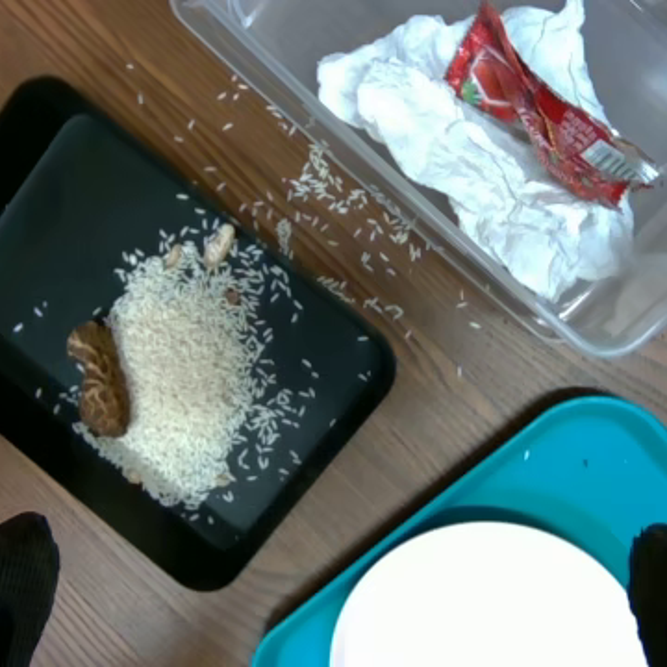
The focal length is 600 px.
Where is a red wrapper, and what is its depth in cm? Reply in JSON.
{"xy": [593, 160], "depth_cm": 30.0}
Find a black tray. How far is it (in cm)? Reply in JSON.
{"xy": [62, 201], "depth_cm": 37.5}
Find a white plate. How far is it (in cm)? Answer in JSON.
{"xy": [486, 593], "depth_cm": 36.1}
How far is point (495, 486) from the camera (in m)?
0.361
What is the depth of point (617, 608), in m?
0.349
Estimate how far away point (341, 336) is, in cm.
36.6
